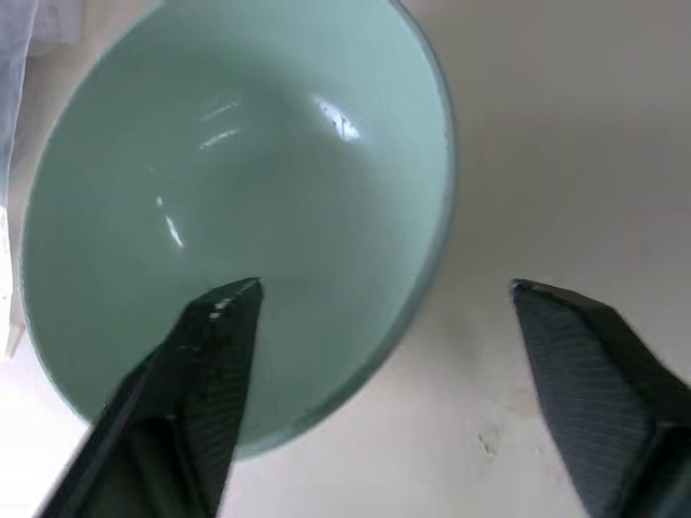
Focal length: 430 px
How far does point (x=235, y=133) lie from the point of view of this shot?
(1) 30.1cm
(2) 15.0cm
2
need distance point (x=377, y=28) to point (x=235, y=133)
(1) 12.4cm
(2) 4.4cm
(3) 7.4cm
3
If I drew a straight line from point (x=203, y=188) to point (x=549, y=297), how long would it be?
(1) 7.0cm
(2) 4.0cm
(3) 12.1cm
3
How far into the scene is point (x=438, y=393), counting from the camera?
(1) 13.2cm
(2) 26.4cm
1
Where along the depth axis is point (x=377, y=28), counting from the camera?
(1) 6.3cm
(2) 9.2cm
2
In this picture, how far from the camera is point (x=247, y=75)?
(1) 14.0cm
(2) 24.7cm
1
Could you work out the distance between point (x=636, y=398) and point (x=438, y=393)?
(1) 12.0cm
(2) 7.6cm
2
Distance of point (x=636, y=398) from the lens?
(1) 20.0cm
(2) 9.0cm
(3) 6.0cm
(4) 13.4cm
3
